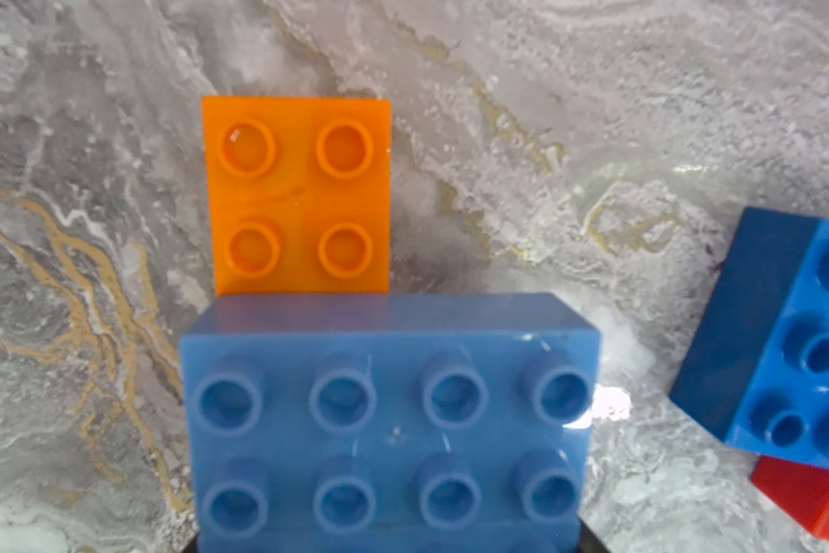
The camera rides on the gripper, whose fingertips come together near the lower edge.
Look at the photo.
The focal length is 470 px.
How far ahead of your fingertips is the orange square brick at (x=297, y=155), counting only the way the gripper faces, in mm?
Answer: About 16 millimeters.
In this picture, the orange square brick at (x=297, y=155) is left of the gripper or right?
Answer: From what I can see, left.
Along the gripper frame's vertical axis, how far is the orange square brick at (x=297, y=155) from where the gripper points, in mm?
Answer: Move 69 millimeters up.
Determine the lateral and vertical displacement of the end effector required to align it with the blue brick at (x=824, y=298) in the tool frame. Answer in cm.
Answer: It's 8.7 centimeters to the right and 4.1 centimeters up in the gripper's frame.
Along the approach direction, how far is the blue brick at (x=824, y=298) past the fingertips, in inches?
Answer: Estimated 0.8 inches.
